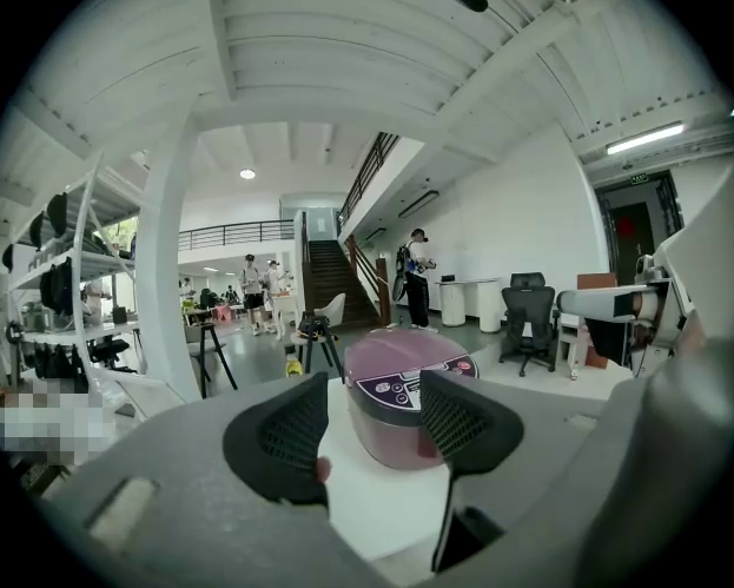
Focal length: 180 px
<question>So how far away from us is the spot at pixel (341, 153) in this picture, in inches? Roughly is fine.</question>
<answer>It's about 212 inches away.</answer>
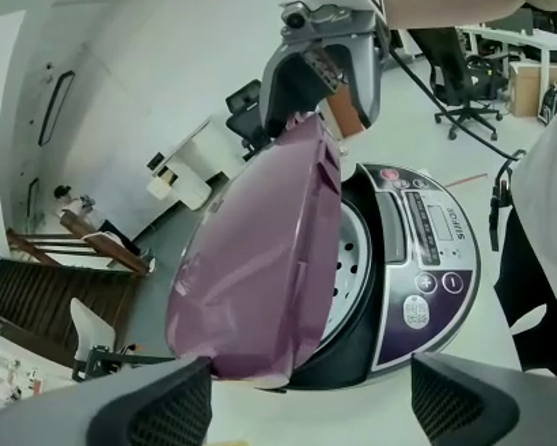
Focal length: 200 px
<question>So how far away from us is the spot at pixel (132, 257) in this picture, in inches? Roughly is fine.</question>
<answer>It's about 96 inches away.</answer>
